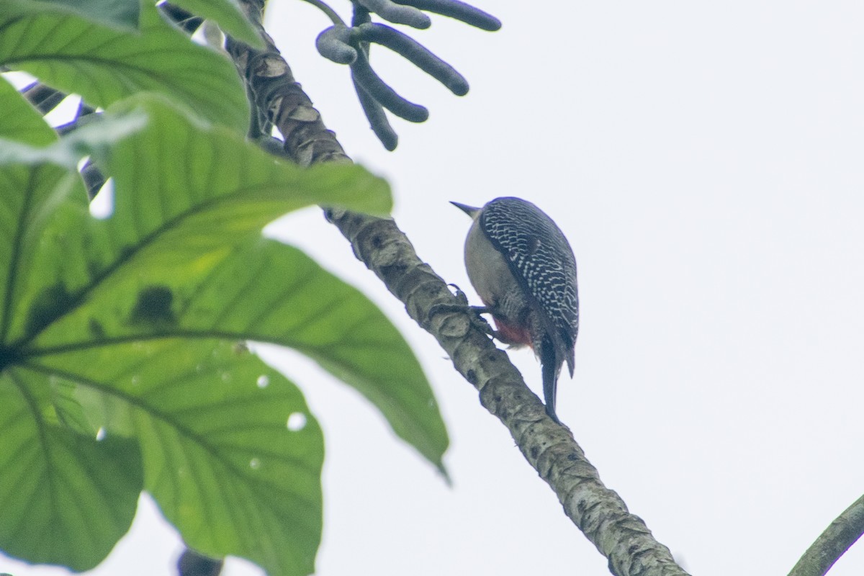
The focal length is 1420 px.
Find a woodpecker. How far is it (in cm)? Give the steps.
Position in the image: (525, 284)
Endpoints: (496, 199), (558, 421)
Span in the image = √((558 - 496)² + (421 - 199)²) = 230 px
True span ≈ 14.5 cm
Depth = focal length · true span / span in the image = 1420 · 14.5 / 230 = 89.5 cm
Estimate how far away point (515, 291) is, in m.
0.878
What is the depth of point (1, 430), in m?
0.409
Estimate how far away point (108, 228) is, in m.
0.391
